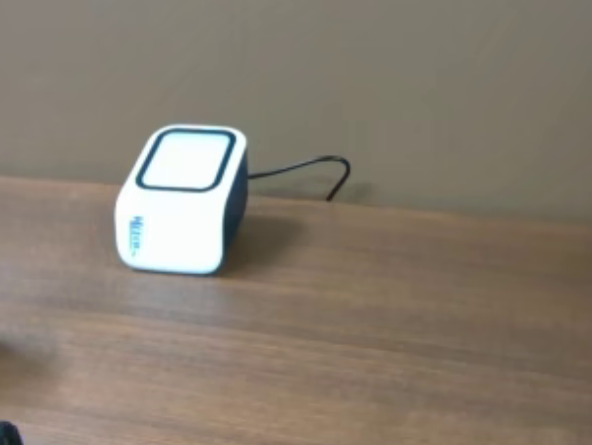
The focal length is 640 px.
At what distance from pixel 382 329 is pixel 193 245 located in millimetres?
166

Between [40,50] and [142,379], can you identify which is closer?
[142,379]

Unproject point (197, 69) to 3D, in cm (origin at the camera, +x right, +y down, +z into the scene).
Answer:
(-9.7, -15.3, 64.5)

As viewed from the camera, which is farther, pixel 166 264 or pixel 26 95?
pixel 26 95

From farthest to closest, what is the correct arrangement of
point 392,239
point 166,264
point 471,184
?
point 471,184
point 392,239
point 166,264

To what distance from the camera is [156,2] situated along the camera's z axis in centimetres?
62.6

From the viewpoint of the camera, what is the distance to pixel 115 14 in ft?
2.10

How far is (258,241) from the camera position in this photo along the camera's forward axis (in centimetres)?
57.8

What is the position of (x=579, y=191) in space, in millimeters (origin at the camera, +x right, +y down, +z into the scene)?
(274, -30, 600)

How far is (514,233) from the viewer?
0.58 m

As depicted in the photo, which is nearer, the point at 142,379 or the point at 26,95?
the point at 142,379

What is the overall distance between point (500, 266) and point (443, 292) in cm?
6.8

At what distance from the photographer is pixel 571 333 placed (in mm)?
440

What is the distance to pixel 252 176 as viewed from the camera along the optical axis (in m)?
0.67

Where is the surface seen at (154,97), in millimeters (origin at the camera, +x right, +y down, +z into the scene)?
(-145, -129, 670)

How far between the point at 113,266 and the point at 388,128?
0.29m

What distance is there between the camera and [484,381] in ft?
1.30

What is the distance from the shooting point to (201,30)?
0.63 metres

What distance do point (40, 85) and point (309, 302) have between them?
408 mm

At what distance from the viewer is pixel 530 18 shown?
21.51 inches

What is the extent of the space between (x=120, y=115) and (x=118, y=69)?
0.05 m

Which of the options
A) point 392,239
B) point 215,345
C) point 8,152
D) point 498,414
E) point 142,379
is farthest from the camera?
point 8,152
